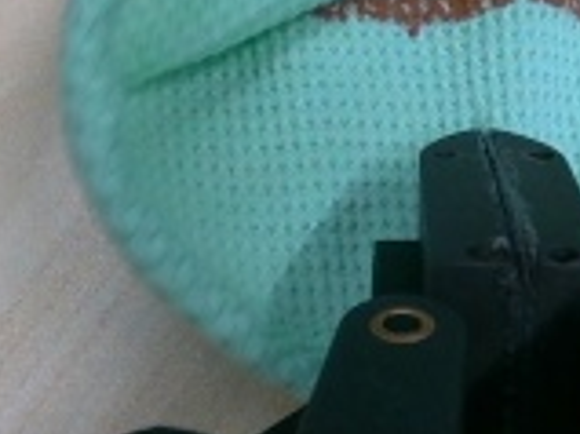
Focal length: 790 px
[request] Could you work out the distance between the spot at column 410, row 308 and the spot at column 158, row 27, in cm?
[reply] Roughly 4.7 cm in a straight line.
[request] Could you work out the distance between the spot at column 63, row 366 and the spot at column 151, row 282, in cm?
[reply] Roughly 1.6 cm in a straight line.
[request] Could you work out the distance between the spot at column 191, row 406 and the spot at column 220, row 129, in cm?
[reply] Roughly 3.7 cm in a straight line.
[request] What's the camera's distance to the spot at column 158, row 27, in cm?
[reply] Maybe 9.7 cm.
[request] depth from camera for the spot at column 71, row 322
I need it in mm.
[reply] Looks like 113 mm.
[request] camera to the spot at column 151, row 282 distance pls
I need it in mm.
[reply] Close to 111 mm.
